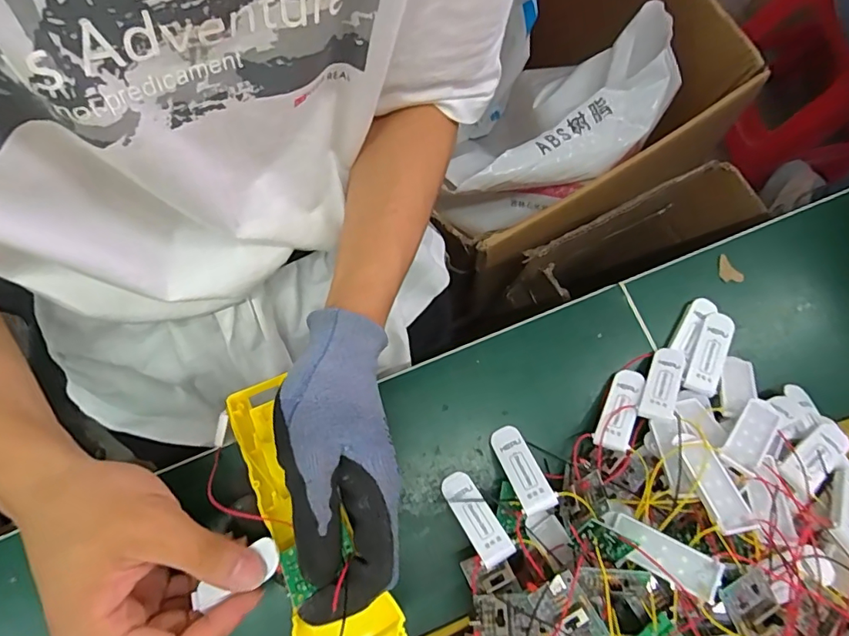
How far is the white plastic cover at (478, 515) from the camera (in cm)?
29.3
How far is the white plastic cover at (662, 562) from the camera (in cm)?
25.3
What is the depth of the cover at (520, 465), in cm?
30.1
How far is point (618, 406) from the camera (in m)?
0.316
